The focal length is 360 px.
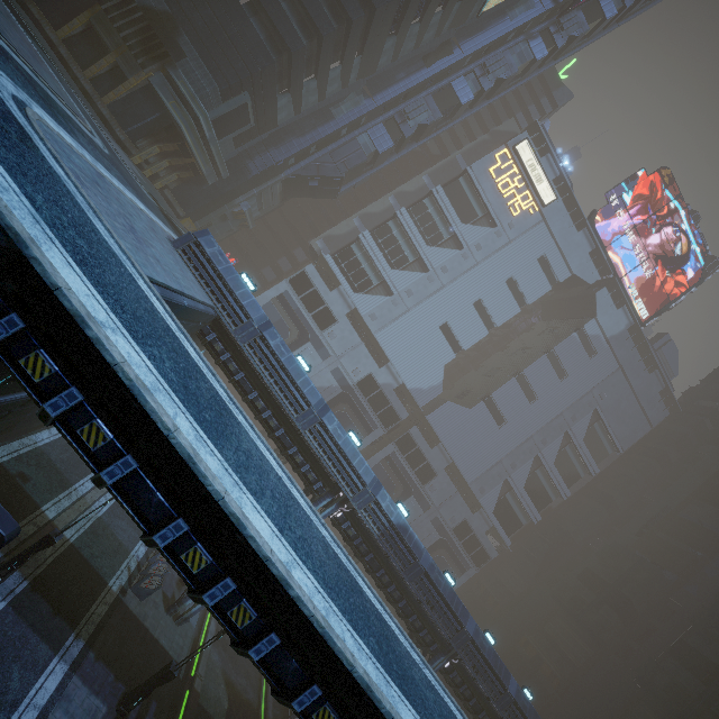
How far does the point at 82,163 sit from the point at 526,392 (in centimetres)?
5457

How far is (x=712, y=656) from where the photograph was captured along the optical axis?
35531 mm

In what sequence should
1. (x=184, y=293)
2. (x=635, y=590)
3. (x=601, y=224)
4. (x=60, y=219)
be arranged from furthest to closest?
(x=601, y=224)
(x=635, y=590)
(x=184, y=293)
(x=60, y=219)

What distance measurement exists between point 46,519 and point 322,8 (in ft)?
127

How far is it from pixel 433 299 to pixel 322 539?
142ft

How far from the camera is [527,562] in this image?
5712 centimetres

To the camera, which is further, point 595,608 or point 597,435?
point 597,435

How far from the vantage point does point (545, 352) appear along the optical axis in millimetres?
54219

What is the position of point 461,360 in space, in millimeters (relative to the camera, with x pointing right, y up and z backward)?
(21936, -121, -77562)

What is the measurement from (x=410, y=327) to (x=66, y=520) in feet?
130

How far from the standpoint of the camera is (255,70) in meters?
27.5

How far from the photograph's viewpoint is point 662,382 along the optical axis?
57594mm

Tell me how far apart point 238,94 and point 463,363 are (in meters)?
59.9

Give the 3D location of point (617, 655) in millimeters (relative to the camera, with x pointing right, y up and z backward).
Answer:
(30144, -34610, -42031)

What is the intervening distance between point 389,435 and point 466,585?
106 ft

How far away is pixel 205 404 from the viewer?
752cm

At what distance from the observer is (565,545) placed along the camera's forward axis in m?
55.4

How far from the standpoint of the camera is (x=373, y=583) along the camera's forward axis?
5209 centimetres

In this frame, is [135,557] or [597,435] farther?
[597,435]

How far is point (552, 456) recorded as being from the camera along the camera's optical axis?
54.2 m

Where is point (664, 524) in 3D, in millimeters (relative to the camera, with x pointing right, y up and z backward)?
(43270, -23348, -51000)

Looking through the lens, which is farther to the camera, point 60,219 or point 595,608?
point 595,608

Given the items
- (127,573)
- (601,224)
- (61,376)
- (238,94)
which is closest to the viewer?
(61,376)
